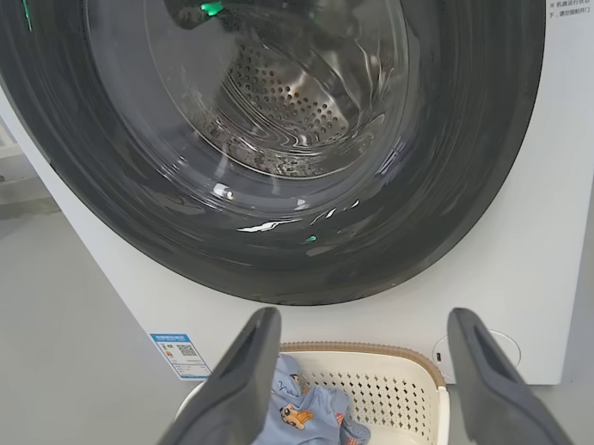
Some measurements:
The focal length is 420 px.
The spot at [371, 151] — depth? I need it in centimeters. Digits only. 40.6
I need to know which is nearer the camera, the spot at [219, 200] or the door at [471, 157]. door at [471, 157]
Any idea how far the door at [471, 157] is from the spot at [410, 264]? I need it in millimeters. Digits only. 115
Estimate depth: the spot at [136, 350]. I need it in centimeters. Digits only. 79.7
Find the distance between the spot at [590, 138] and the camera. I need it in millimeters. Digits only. 318
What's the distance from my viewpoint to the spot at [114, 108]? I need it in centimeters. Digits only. 43.7
